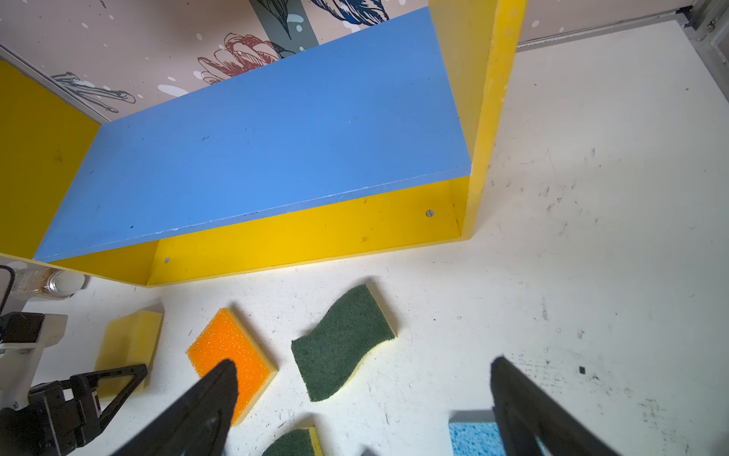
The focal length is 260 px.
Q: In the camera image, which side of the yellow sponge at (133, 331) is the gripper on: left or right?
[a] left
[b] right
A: b
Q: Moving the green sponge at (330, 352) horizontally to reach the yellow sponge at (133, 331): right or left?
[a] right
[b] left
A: b
